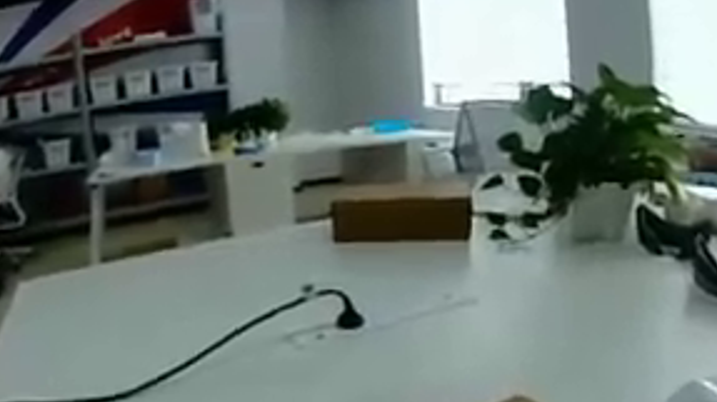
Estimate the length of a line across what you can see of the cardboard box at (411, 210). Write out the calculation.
Real span: about 30.1 cm
Endpoints: (331, 210), (470, 210)
Apparent span = 470 - 331 = 139 px
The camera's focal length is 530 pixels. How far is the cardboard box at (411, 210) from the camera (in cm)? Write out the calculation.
Depth = focal length * real span / apparent span = 530 * 30.1 / 139 = 114.8 cm
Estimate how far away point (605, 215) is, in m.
1.037
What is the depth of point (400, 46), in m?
4.953
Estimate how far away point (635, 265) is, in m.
0.897
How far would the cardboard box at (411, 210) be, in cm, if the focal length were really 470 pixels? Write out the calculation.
Depth = focal length * real span / apparent span = 470 * 30.1 / 139 = 101.8 cm
